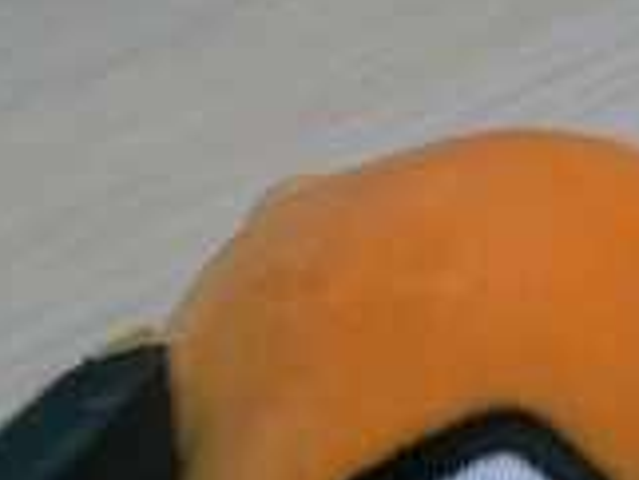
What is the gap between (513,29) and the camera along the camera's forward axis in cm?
34.3

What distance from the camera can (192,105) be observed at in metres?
0.324

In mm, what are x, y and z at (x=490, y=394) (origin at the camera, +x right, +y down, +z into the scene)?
(16, 15, 80)

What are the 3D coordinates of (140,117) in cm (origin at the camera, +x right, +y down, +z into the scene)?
(-6.1, -4.2, 32.1)

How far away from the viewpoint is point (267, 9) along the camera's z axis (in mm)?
373

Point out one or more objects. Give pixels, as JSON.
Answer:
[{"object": "plush toy", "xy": [533, 311]}]

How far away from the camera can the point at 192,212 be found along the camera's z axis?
0.910ft

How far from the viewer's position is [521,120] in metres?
0.297

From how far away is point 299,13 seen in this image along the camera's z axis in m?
0.369

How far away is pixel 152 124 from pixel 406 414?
250mm

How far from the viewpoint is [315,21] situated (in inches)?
14.25

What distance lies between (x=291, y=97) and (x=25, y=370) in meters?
0.139

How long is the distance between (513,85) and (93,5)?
0.185 meters

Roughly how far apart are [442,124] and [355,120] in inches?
1.20

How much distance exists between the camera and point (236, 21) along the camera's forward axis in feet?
1.205
